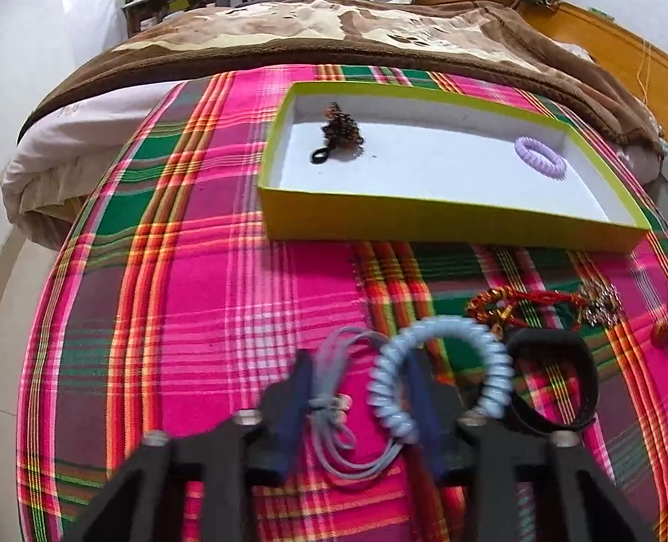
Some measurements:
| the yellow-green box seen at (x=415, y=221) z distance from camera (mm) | 150 |
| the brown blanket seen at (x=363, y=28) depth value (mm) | 783 |
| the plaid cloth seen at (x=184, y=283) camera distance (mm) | 145 |
